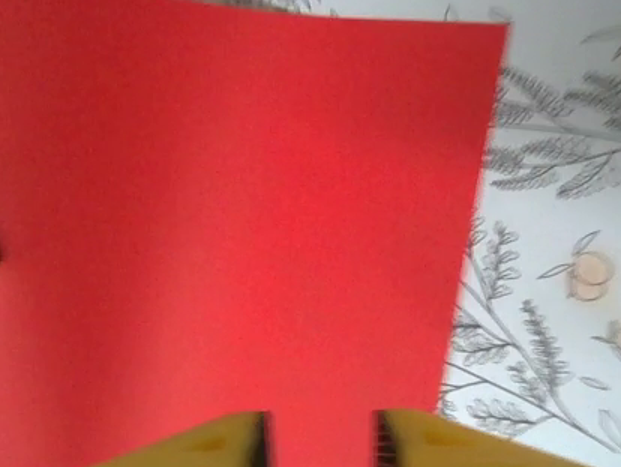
The depth of the surface at <471, 257> is 6.9 in.
The estimated distance from the surface at <44, 122> to the surface at <521, 337> is 6.3 in.
The surface at <471, 257> and the surface at <14, 164> sit about 5.8 in from each other.
The straight-line distance between the surface at <578, 434> and the surface at <588, 419> is 0.2 in.
The surface at <578, 434> appears at a camera distance of 6.5 in.
The depth of the surface at <411, 18> is 7.1 in.
